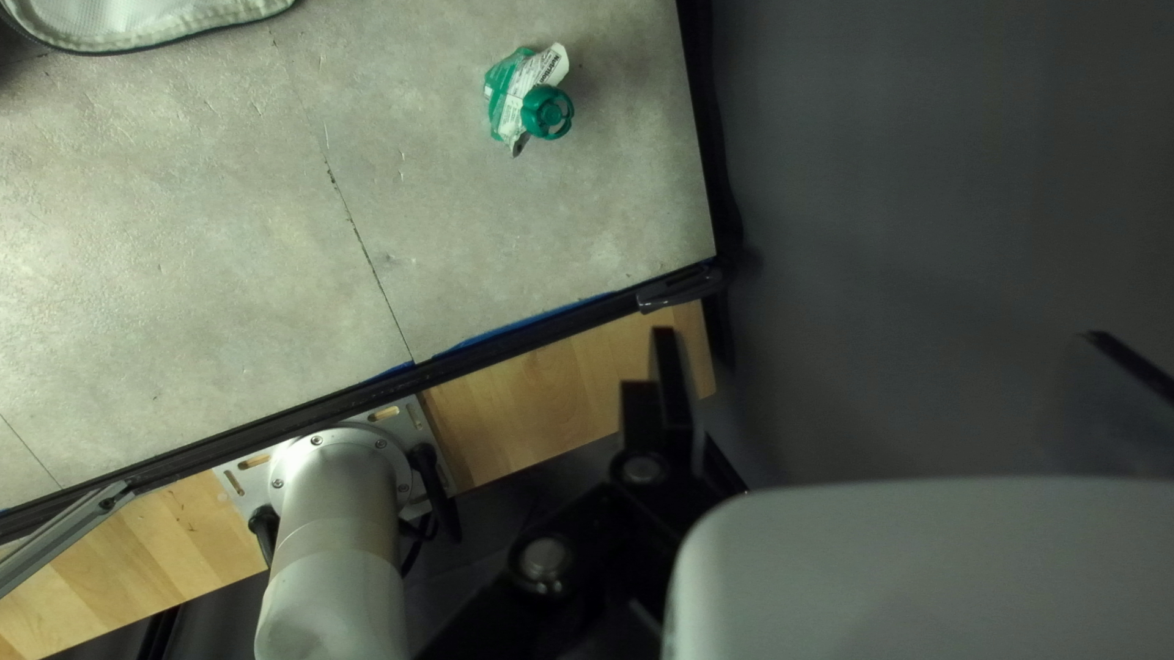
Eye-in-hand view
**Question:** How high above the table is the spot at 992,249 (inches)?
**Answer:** approx. 11.4 in

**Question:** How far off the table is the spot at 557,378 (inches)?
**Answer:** approx. 0.0 in

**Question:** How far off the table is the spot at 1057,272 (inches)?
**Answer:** approx. 12.8 in

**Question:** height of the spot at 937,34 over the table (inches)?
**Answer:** approx. 9.6 in

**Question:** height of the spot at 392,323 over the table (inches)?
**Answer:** approx. 0.0 in

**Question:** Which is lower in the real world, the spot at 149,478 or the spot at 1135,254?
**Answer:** the spot at 149,478

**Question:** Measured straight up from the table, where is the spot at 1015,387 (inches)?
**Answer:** approx. 12.3 in

